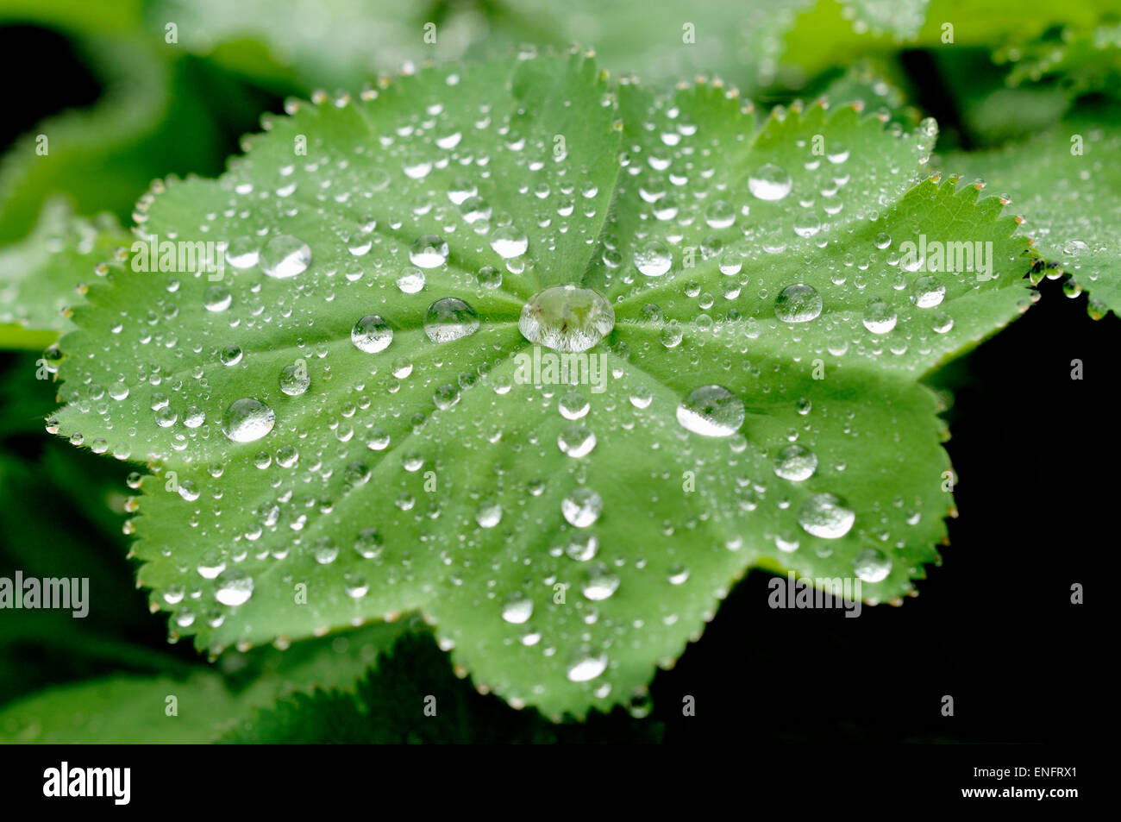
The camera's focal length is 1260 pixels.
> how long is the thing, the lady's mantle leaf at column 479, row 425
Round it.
8 cm
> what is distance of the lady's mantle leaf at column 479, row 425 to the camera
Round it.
10 cm
